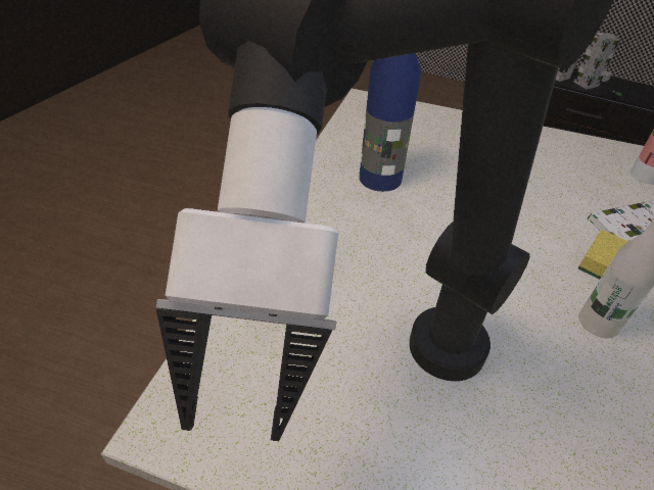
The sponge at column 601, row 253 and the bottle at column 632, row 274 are 18.1 centimetres apart.
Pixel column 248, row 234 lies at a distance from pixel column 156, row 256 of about 192.9 centimetres.
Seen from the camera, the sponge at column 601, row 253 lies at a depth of 84.1 centimetres.
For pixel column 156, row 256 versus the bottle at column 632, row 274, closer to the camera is the bottle at column 632, row 274.
